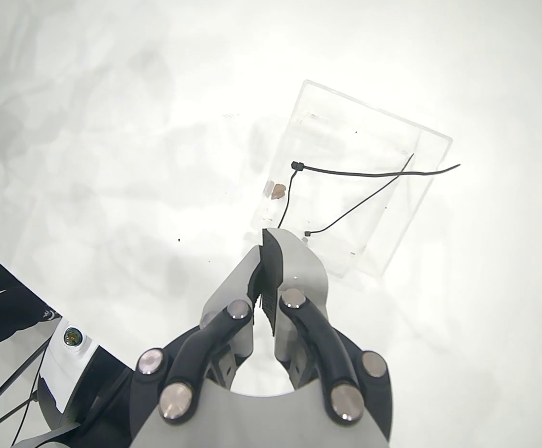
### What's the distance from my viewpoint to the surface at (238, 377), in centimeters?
22.3

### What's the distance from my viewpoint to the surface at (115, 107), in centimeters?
19.3

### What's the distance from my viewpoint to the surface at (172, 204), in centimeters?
20.2

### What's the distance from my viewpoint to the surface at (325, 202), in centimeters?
18.9

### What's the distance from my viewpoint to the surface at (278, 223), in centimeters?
19.5

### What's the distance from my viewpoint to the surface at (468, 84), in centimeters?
16.4

